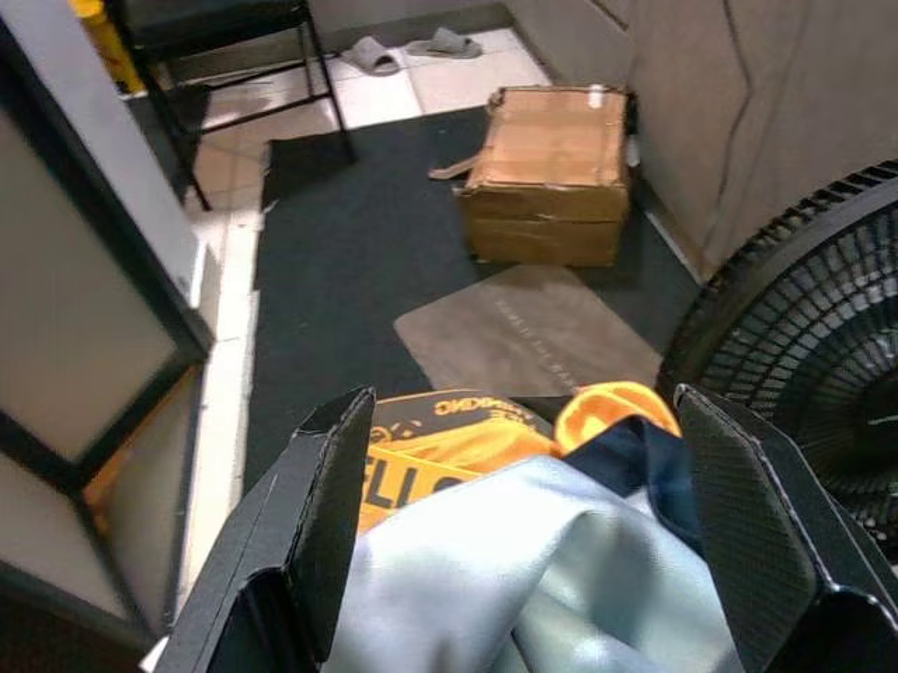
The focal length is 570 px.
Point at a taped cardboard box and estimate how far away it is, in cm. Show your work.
Location: (543, 199)
Endpoints: (469, 176), (626, 176)
Size in pixels = 626 - 469 = 157 px
Actual size ≈ 26.6 cm
Depth = focal length · actual size / size in pixels = 570 · 26.6 / 157 = 96.6 cm
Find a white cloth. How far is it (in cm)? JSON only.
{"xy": [522, 568], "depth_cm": 13.7}
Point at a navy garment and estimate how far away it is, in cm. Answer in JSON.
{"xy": [634, 454], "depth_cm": 19.5}
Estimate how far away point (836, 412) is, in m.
0.369
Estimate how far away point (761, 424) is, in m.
0.090
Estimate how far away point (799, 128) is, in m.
0.702
